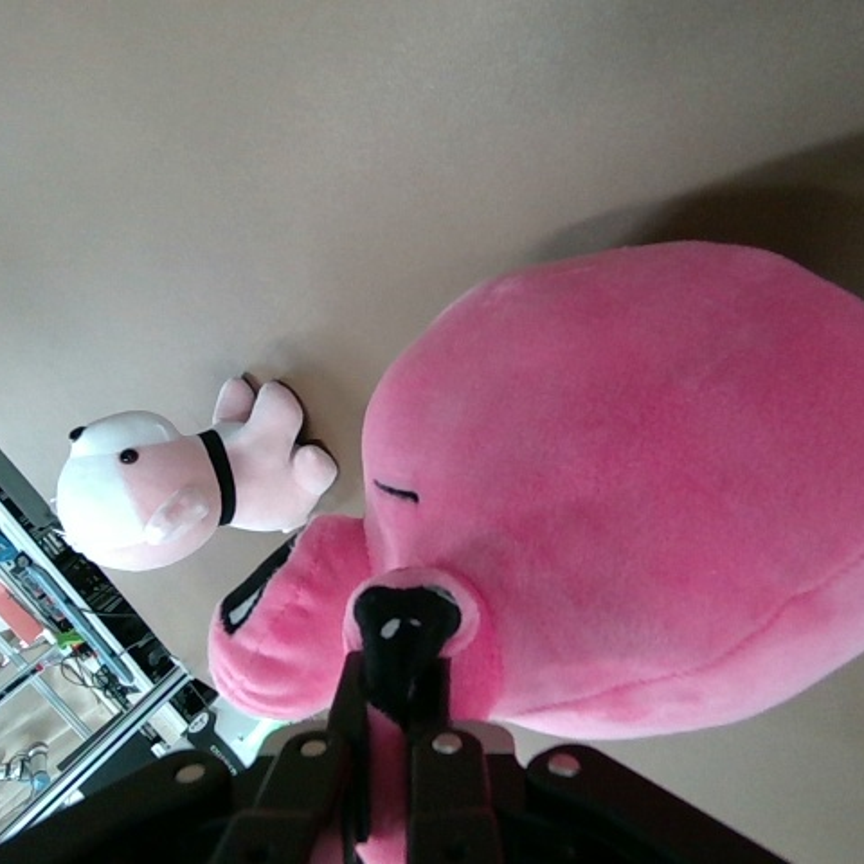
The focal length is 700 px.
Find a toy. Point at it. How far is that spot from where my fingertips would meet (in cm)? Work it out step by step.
Where the fingertips would meet: at (397, 688), depth ≈ 16.4 cm
Toy: at (144, 495), depth ≈ 45.1 cm
Forward = object depth - fingertip depth = 45.1 - 16.4 = 28.7 cm
Right of the fingertips ≈ -18.3 cm
Down from the fingertips ≈ -2.0 cm
Distance = √(forward² + right² + down²) = √(28.7² + (-18.3)² + (-2.0)²) = 34.1 cm
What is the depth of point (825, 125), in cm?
21.2
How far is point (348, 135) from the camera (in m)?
0.336
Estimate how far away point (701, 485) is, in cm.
16.5
